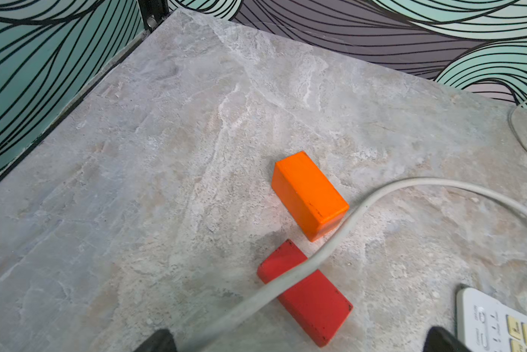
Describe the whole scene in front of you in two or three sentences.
An orange block and a red block lie on a grey, marble-patterned surface, with a pale cable running across the red one. Part of a white device with small buttons or markings shows at the lower right. Behind the surface is a backdrop of curving black lines over green, white and purple-grey areas.

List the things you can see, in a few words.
Two blocks, a cable, a white device, a stone-patterned surface

Lateral offset, tool tip to the red block located at [306, 292]?
The left/right displacement of the red block located at [306, 292] relative to the tool tip is 0.005 m to the right.

How far in front of the end effector tip, along its axis, is the red block located at [306, 292]?
Moving straight along its axis, the tool tip reaches the level of the red block located at [306, 292] after 0.057 m.

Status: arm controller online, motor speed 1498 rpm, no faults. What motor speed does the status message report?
The reported motor speed is 1498 rpm.

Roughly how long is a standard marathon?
About 42 kilometres

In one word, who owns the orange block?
Unknown

